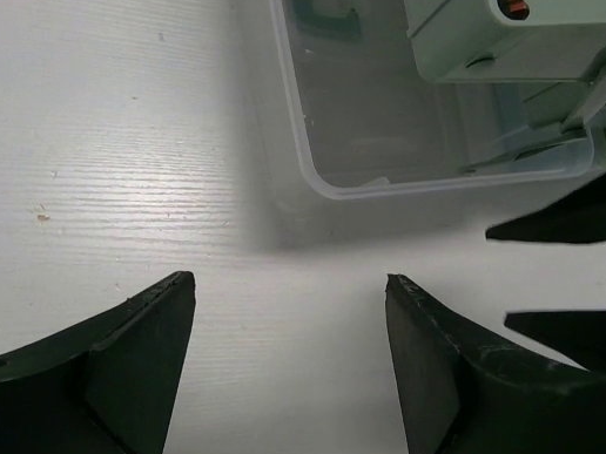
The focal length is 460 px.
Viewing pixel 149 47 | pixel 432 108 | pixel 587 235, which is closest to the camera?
pixel 587 235

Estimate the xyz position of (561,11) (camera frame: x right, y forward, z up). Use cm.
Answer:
(11.1, 19.6, 9.3)

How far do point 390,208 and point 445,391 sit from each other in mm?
301

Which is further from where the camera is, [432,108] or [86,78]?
[432,108]

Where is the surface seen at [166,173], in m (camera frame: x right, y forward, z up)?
(-0.096, 0.324, 0.038)

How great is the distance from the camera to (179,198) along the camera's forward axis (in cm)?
32.4

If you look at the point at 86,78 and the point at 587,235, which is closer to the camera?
the point at 587,235

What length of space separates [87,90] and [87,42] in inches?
1.39

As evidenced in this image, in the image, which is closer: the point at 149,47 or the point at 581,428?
the point at 581,428

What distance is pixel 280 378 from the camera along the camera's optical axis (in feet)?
1.07

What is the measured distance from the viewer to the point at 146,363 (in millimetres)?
108

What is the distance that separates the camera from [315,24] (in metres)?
0.38

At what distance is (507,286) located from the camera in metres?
0.41

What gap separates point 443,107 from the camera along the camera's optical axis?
0.41 metres

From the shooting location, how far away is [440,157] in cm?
40.2

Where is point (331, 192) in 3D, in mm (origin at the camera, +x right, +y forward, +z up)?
(15, 248, 18)

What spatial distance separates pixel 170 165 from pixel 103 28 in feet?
0.35

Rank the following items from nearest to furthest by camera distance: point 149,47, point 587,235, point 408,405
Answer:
point 408,405 → point 587,235 → point 149,47

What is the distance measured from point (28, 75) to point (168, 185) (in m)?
0.12

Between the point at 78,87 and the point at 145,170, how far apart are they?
71 mm

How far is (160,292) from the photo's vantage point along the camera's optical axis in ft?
0.40

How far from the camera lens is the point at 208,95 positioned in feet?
1.12

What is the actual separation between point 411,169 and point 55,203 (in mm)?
271
